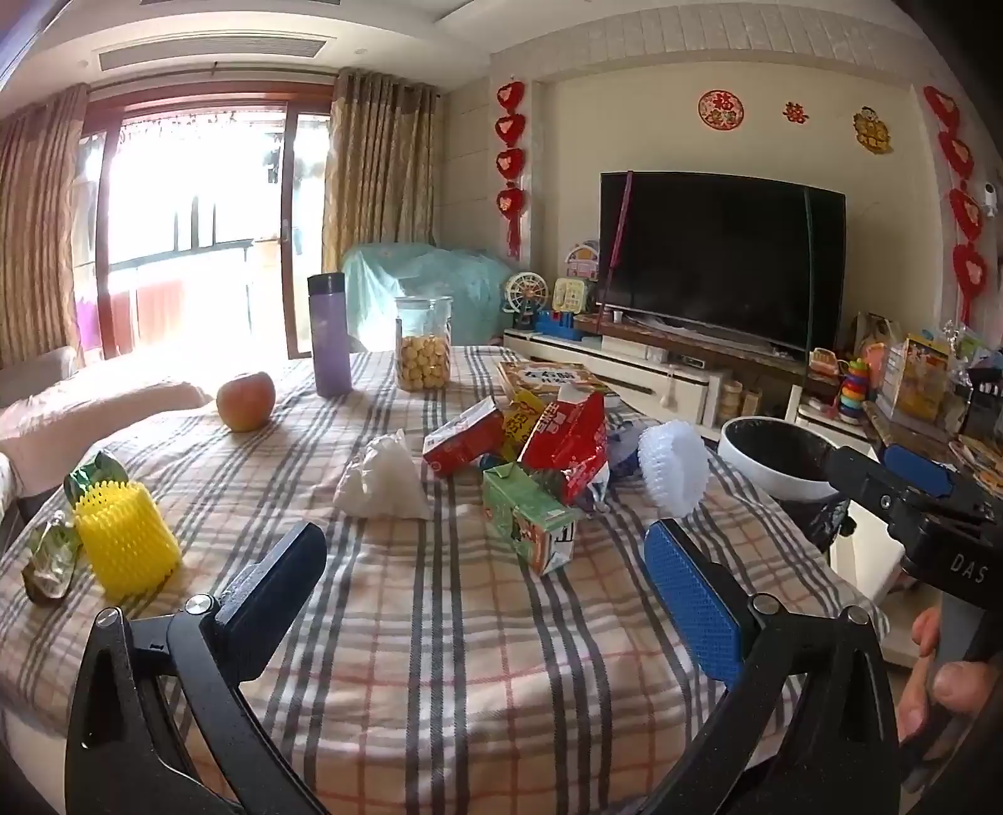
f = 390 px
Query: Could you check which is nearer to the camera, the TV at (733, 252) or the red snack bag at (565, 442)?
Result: Going with the red snack bag.
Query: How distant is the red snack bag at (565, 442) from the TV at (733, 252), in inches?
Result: I'd say 62.4 in.
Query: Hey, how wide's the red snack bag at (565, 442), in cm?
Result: The red snack bag at (565, 442): about 6.0 cm.
